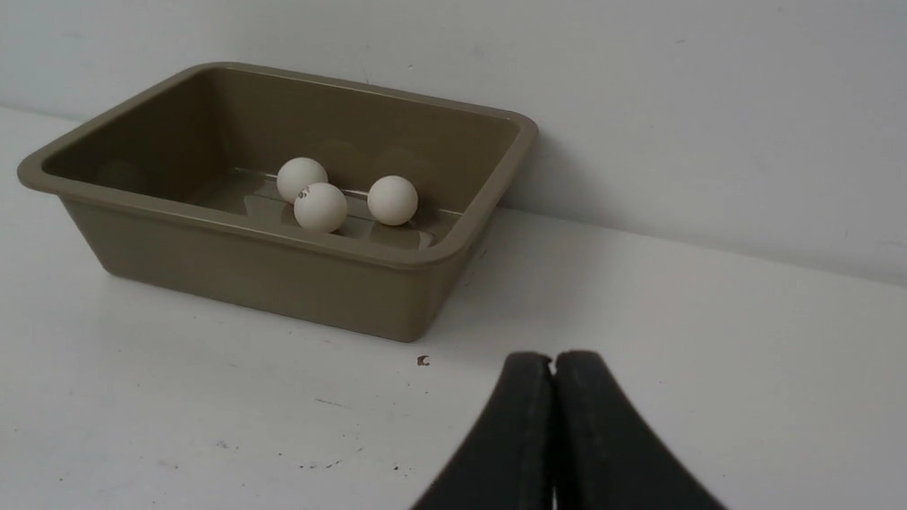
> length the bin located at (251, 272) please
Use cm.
In real life, the bin located at (251, 272) is about 31.0 cm long.
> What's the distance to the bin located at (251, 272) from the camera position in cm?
Seen from the camera, the bin located at (251, 272) lies at a depth of 53.2 cm.
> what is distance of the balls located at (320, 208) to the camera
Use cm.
The range from the camera to the balls located at (320, 208) is 62.8 cm.
